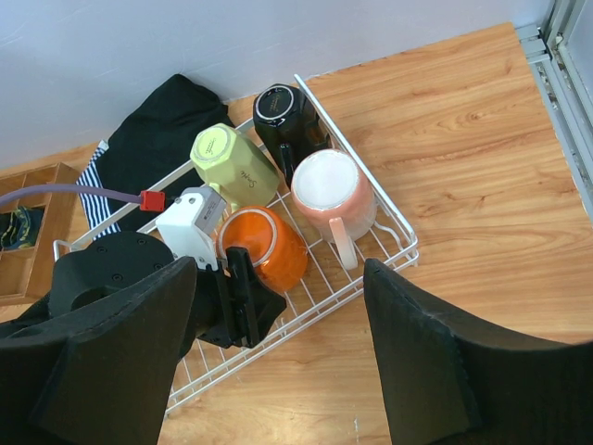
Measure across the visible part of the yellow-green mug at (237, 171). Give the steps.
Physical size ~ 12.5 cm
Edges: (200, 133), (268, 202)
Size in pixels = sqrt((268 - 200)**2 + (202 - 133)**2) = 97 px
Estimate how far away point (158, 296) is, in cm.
10.9
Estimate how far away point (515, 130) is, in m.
0.47
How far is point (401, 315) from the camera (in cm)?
9.7
